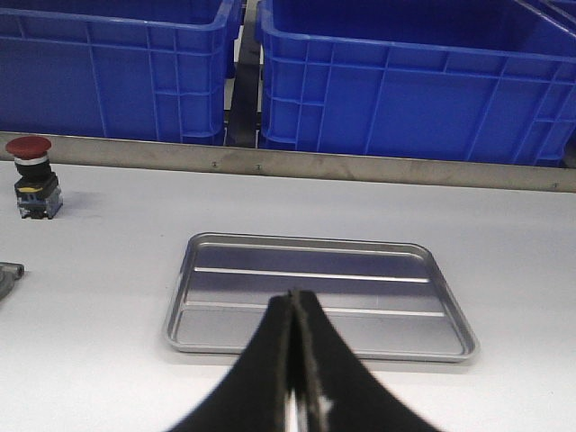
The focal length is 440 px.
Does the tray at x=384, y=296 lie on the left-hand or right-hand side of the gripper?
Answer: right
what is distance of the tray at x=384, y=296 to the camera
(in cm) Leave out the unit.
Answer: 38.9
